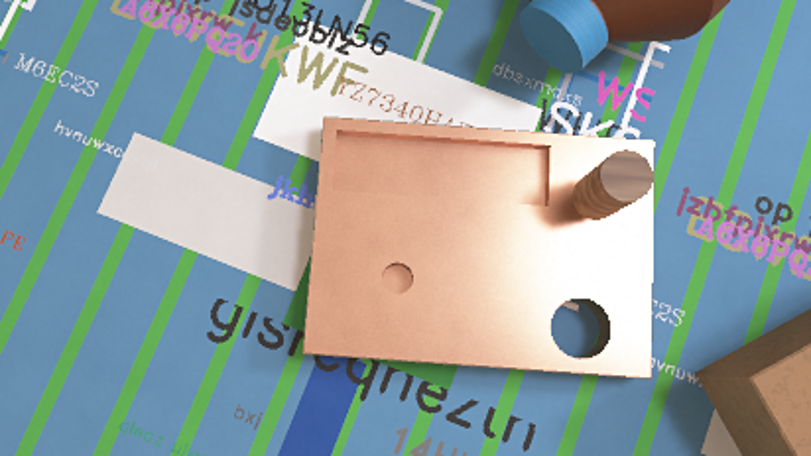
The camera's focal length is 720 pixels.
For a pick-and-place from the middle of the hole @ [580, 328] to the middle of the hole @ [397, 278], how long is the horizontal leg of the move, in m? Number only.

0.069

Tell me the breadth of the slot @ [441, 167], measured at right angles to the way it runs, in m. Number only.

0.024

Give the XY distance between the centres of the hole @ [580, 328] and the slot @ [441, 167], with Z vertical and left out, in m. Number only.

0.078

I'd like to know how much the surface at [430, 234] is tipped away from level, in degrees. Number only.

0

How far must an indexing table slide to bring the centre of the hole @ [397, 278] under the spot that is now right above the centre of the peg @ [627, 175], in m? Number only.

0.080

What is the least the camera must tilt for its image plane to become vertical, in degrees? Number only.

81

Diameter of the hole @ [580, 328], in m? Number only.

0.022

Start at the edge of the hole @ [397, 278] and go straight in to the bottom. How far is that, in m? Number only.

0.009

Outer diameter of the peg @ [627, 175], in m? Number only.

0.017

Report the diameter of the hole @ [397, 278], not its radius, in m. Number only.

0.012

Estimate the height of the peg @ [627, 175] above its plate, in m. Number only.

0.035

